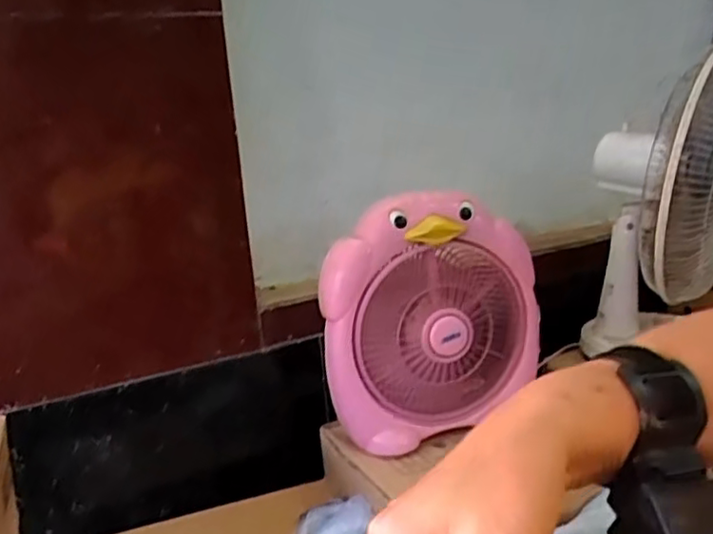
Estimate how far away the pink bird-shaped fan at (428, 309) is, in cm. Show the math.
Endpoints: (409, 191), (409, 452)
True size ≈ 38.2 cm
Size in the image = 452 − 191 = 261 px
Focal length ≈ 650 px
Depth = focal length × true size ÷ size in the image = 650 × 38.2 ÷ 261 = 95.1 cm
